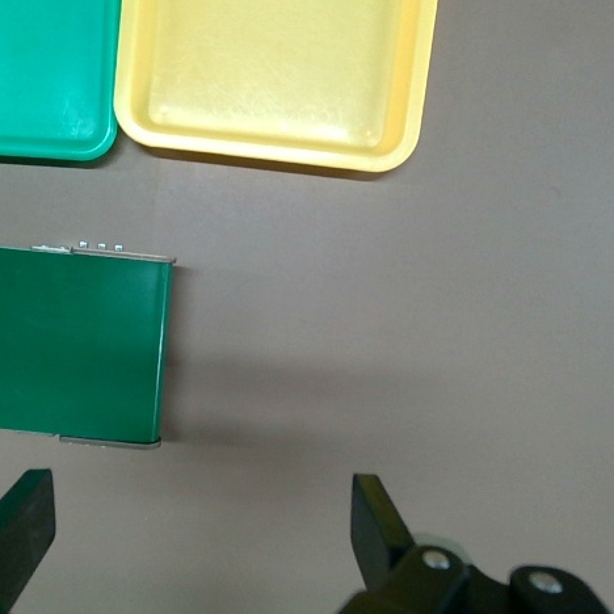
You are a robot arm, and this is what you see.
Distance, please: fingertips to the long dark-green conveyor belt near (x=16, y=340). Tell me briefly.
Around 30.2 centimeters, I'd say.
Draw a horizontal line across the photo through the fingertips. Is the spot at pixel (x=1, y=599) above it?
No.
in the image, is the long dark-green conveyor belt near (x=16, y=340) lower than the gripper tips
No.
